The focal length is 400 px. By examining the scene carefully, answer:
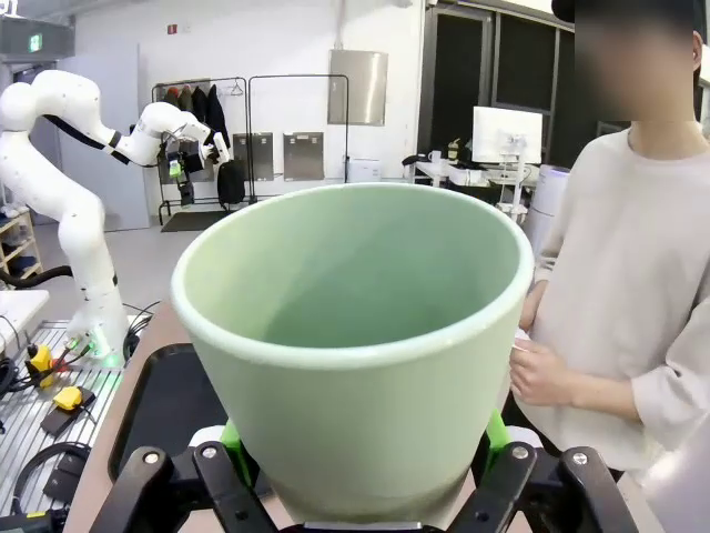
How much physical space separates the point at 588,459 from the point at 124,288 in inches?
126.64

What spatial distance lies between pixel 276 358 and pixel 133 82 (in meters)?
4.253

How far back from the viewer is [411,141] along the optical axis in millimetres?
4227

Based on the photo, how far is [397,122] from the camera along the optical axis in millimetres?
4107

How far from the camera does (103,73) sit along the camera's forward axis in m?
3.052

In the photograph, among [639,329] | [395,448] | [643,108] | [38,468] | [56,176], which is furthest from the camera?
[56,176]

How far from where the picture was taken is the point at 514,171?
3032mm

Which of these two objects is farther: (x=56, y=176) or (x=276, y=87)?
(x=276, y=87)

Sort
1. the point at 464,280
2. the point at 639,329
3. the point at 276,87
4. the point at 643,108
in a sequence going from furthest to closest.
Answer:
the point at 276,87, the point at 639,329, the point at 643,108, the point at 464,280

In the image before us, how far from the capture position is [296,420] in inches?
2.67

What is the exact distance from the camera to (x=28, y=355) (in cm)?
73.2

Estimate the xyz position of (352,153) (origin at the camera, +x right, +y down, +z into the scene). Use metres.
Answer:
(-0.054, -1.356, 4.168)

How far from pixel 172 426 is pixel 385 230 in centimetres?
55.7

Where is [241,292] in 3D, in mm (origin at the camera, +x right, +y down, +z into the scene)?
(-33, 3, 113)

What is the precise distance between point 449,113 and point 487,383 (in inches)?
183.83

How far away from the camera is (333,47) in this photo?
11.989 ft

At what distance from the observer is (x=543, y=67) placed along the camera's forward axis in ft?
13.256

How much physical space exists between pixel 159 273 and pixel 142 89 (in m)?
2.157

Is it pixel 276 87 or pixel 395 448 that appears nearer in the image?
pixel 395 448

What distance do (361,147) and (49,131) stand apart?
351.4cm

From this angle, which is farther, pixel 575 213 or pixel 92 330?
pixel 92 330

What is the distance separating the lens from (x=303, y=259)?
0.410ft

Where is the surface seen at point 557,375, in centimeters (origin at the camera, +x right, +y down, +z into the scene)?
(28.7, 13.6, 51.7)
